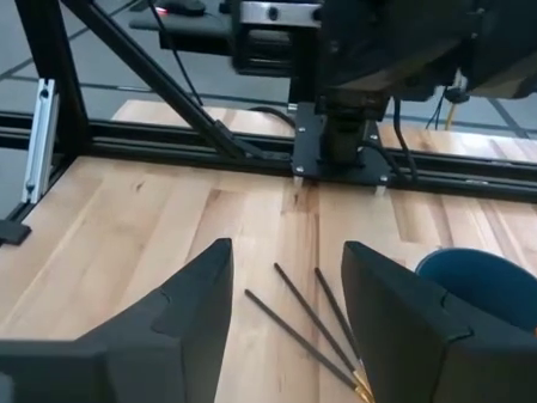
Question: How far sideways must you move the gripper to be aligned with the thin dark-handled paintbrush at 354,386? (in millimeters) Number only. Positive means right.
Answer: 67

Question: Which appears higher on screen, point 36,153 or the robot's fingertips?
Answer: point 36,153

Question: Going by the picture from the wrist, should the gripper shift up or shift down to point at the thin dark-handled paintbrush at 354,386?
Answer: down

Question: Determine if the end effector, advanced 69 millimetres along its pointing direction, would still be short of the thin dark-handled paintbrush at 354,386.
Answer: yep

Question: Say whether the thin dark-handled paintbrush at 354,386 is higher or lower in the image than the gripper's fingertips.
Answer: lower

